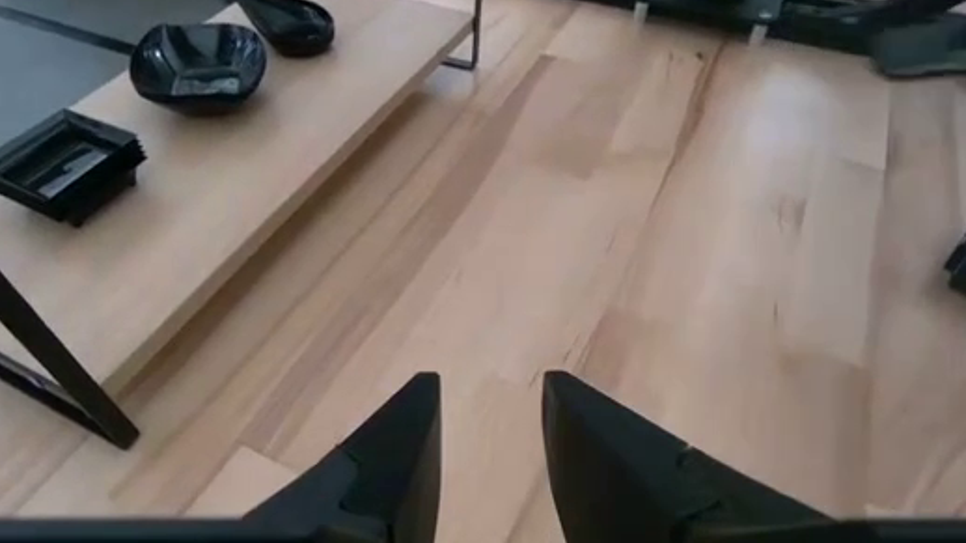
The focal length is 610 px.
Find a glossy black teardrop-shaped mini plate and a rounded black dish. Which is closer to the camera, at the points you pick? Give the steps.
Glossy black teardrop-shaped mini plate: pixel (293, 21), depth ≈ 44.1 cm
Rounded black dish: pixel (198, 62), depth ≈ 39.6 cm
Compare the depths: 39.6 < 44.1
Closer: rounded black dish
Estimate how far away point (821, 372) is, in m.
0.32
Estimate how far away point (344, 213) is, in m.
0.40
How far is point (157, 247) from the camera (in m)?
0.32
